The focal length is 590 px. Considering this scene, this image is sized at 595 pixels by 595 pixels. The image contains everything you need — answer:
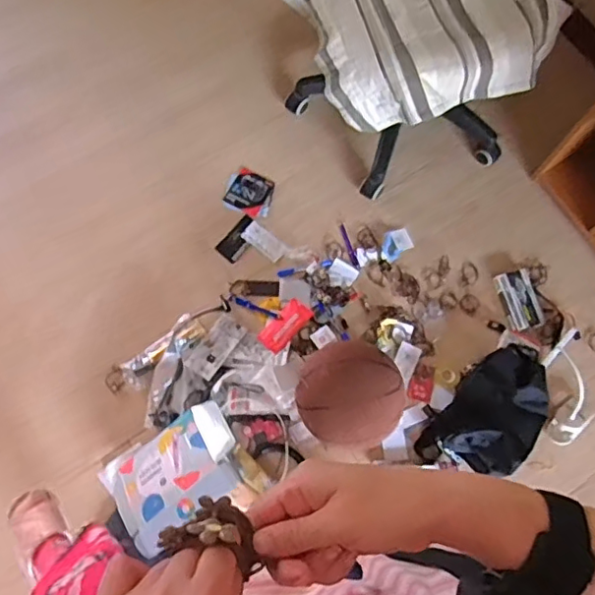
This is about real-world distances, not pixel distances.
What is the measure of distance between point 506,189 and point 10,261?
1.281 metres

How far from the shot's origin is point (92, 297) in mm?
1452

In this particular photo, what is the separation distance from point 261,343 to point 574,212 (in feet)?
2.884

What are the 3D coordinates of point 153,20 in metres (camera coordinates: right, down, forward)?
(-0.397, -0.764, 1.667)

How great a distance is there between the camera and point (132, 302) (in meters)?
1.433

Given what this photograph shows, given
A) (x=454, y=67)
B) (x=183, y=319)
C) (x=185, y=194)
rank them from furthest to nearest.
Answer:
(x=185, y=194) > (x=183, y=319) > (x=454, y=67)

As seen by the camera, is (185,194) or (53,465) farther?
(185,194)

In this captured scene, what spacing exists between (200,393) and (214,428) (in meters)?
0.156

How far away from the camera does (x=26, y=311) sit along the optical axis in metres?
1.453

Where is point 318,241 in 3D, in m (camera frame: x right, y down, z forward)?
(0.051, -0.139, 1.486)

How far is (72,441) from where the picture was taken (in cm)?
132.8

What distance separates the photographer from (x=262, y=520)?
1.183ft

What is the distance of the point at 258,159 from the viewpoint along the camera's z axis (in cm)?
154.7

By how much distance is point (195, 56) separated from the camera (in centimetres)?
162.8

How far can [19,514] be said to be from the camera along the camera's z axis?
3.658 ft

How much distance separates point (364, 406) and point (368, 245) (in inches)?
18.17

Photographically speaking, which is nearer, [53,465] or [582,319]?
[53,465]

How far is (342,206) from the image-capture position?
1.511 metres

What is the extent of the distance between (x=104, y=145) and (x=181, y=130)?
20.8 centimetres

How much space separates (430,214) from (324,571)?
1.275 meters

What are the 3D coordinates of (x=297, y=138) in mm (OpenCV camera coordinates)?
(-1, -412, 1559)

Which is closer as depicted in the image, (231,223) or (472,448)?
(472,448)

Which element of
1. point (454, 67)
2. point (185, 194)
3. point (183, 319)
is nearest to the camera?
point (454, 67)
